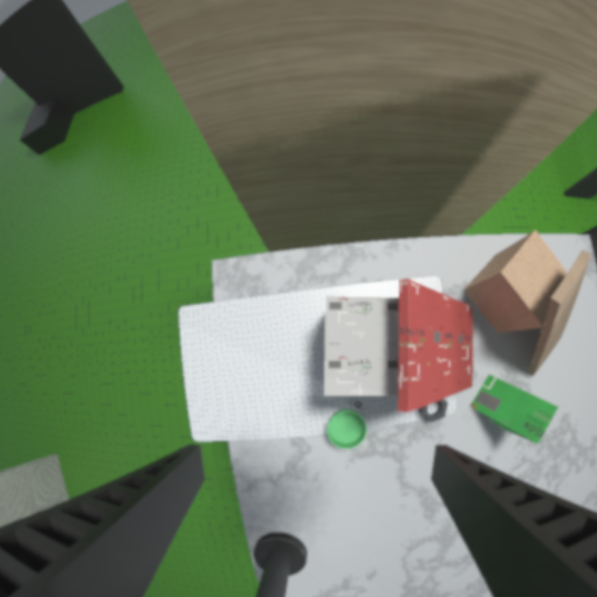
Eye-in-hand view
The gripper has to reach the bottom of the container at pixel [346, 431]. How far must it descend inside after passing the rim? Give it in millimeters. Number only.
24
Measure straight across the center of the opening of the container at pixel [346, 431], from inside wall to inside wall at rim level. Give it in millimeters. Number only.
53
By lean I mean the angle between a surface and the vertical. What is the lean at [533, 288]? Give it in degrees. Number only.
90
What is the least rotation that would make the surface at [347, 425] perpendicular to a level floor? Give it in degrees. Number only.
90
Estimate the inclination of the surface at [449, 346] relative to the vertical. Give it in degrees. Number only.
42
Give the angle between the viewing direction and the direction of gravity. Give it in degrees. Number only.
11
